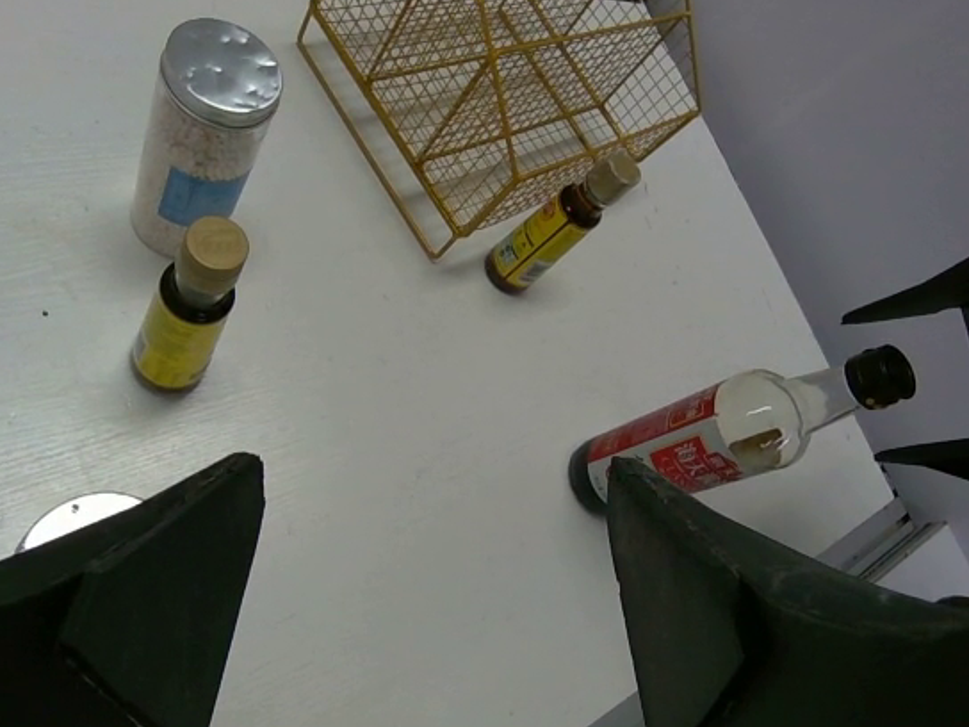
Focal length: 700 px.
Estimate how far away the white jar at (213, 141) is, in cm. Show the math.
Actual span ≈ 5.6 cm
Edge pixels: (148, 129), (256, 150)
Span in pixels = √((256 - 148)² + (150 - 129)²) = 110 px
Depth = focal length × actual span / span in pixels = 700 × 5.6 / 110 = 35.6 cm
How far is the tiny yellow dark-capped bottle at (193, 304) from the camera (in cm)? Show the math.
Actual span ≈ 3.4 cm
Edge pixels: (158, 290), (225, 317)
Span in pixels = √((225 - 158)² + (317 - 290)²) = 72 px
Depth = focal length × actual span / span in pixels = 700 × 3.4 / 72 = 33.1 cm
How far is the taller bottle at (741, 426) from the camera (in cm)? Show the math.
Actual span ≈ 5.9 cm
Edge pixels: (728, 380), (754, 473)
Span in pixels = √((754 - 728)² + (473 - 380)²) = 97 px
Depth = focal length × actual span / span in pixels = 700 × 5.9 / 97 = 42.6 cm
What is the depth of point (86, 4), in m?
0.482
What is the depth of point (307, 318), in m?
0.488
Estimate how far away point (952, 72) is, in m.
0.685
